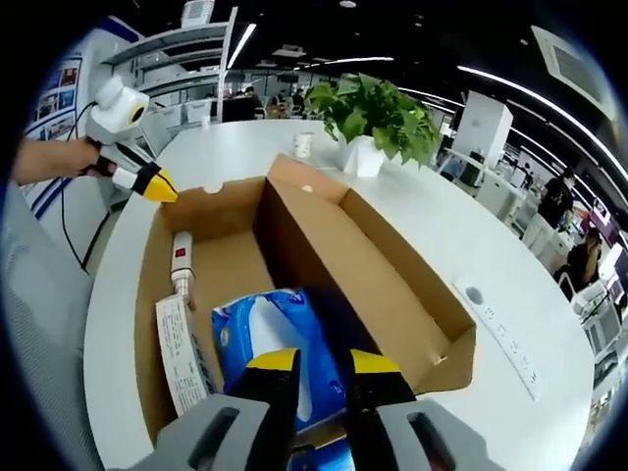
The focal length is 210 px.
Query: Give the depth of the spot at (313, 312) relative to the camera. Measure in centimeters.
Result: About 16.2 cm
Query: Please report the distance between the lens and the small white bottle located at (180, 260). Measure in centimeters.
Result: About 21.0 cm
Query: How much distance separates the camera from the white paper slip located at (177, 339), in centimeters?
Result: About 11.5 cm
Query: The spot at (199, 93) and the spot at (463, 122): which one is nearer to the camera?
Result: The spot at (199, 93)
Query: Could you estimate how far the spot at (429, 299) is from the camera, in centimeters?
Result: About 23.6 cm
Query: Tell me if the spot at (446, 303) is farther away than the spot at (451, 146). Reply YES or NO.
Result: NO
Query: Tell me how far into the scene the spot at (426, 150) sits, measured from the camera. Measure in centimeters.
Result: About 42.8 cm
